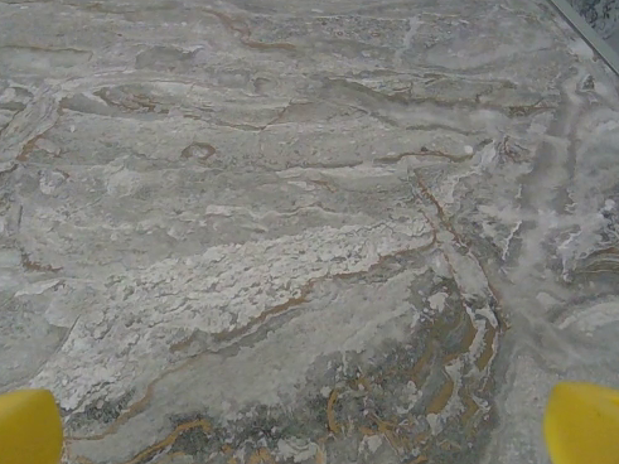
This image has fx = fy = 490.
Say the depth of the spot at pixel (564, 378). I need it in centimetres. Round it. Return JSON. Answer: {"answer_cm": 16}
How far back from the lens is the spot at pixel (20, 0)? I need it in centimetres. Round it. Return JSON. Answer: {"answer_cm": 29}
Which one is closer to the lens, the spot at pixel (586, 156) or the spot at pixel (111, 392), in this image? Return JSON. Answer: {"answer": "spot at pixel (111, 392)"}
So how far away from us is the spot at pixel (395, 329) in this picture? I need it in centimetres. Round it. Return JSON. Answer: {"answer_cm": 17}
